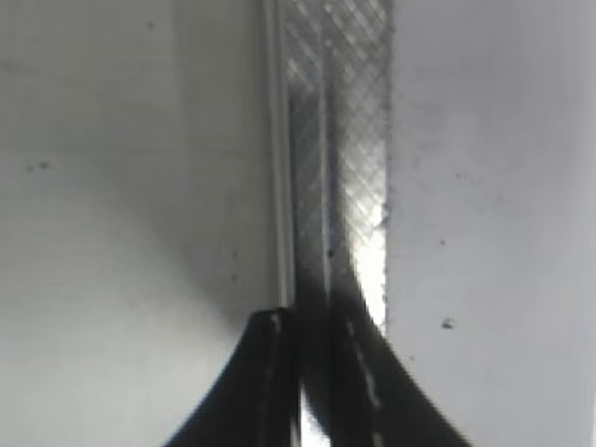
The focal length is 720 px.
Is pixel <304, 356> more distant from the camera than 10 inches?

no

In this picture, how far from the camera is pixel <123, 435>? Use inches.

It's about 5.2 inches away.

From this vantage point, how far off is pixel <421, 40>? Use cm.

That's 10.2 centimeters.

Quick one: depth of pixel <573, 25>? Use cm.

It's 10.5 centimeters away.

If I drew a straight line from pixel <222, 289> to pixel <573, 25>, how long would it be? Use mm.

Looks like 67 millimeters.

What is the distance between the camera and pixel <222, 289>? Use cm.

About 11.9 centimeters from the camera.

